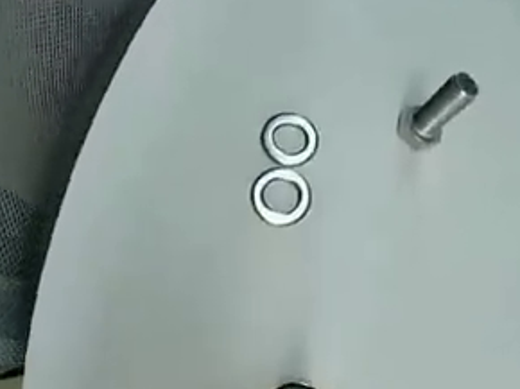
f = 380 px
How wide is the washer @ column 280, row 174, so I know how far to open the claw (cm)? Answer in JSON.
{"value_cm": 3}

